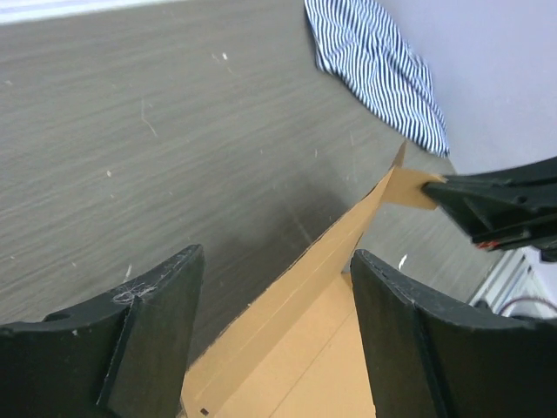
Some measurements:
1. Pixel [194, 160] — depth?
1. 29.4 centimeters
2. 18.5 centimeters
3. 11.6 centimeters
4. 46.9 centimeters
4
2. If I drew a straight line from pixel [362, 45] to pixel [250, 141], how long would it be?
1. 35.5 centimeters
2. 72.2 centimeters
1
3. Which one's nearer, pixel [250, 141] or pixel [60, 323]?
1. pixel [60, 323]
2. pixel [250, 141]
1
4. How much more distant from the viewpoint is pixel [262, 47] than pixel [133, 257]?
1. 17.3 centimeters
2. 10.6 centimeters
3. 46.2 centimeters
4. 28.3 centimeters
1
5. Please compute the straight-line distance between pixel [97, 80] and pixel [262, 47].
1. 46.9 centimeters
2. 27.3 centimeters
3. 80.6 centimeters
2
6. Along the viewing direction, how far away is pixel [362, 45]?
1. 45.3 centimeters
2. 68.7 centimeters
2
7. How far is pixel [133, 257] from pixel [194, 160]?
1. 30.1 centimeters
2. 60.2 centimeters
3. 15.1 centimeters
3
